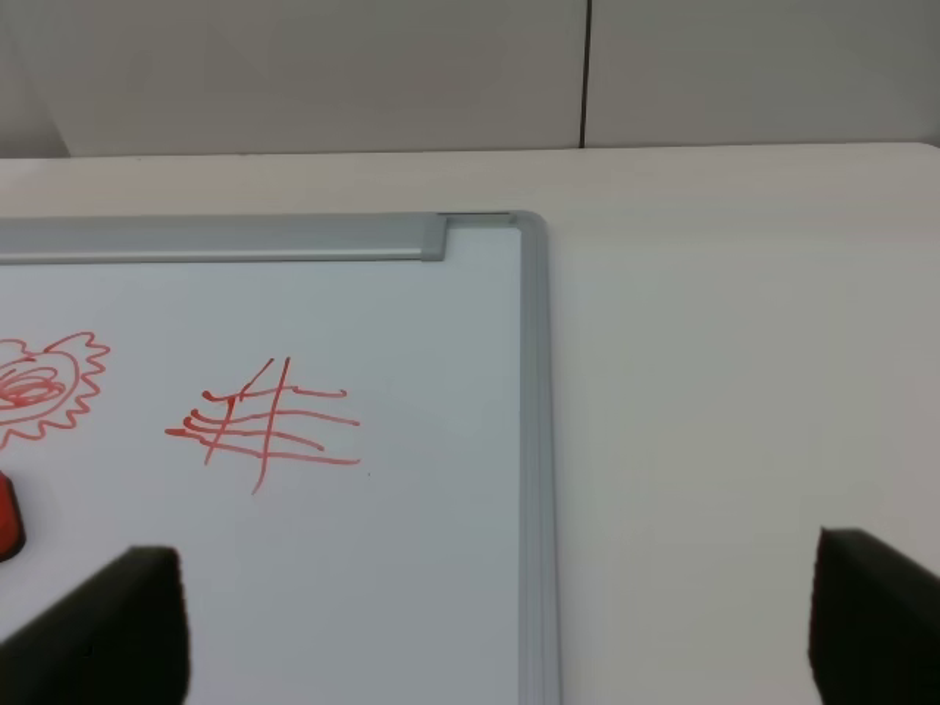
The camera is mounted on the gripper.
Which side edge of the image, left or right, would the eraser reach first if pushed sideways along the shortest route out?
left
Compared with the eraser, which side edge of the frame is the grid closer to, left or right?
right
